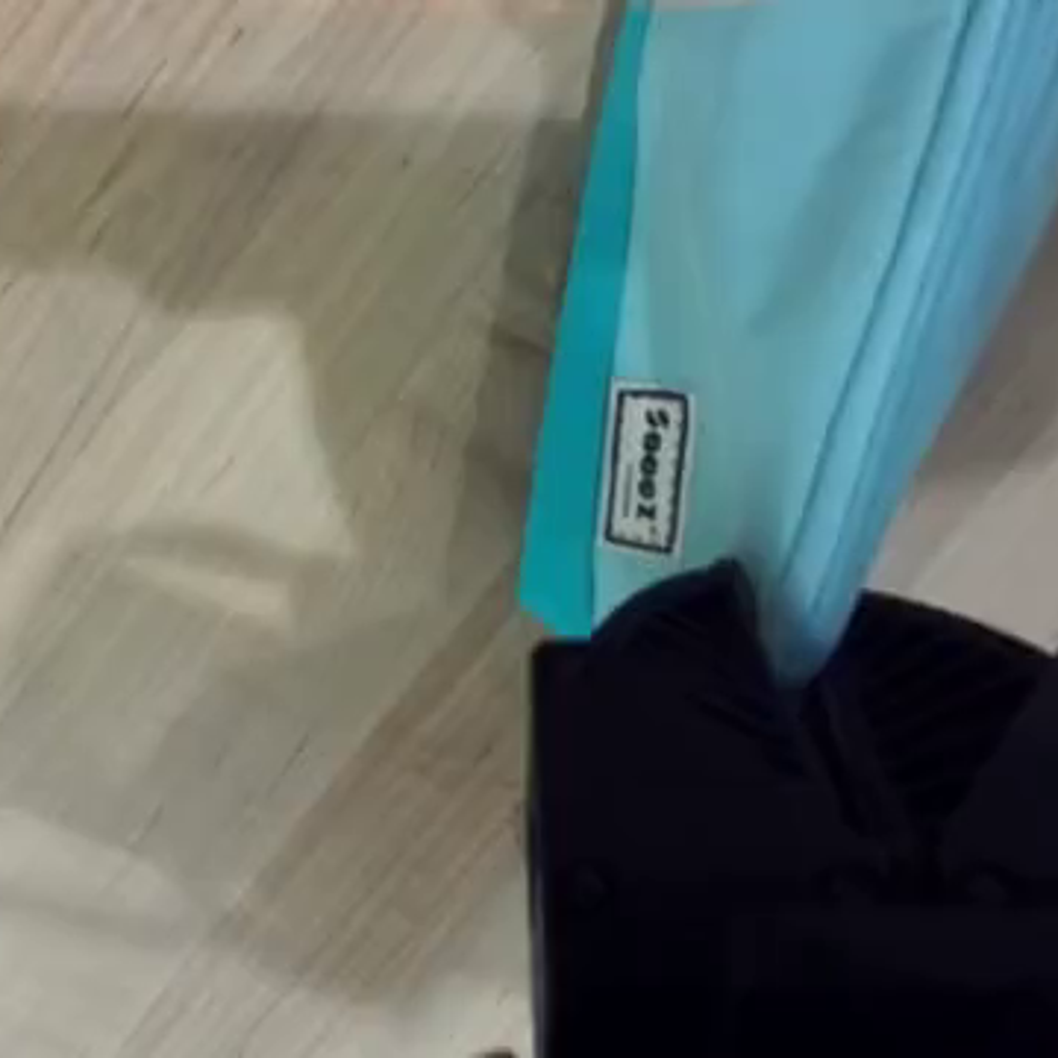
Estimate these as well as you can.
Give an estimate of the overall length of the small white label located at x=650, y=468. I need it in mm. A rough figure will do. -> 30
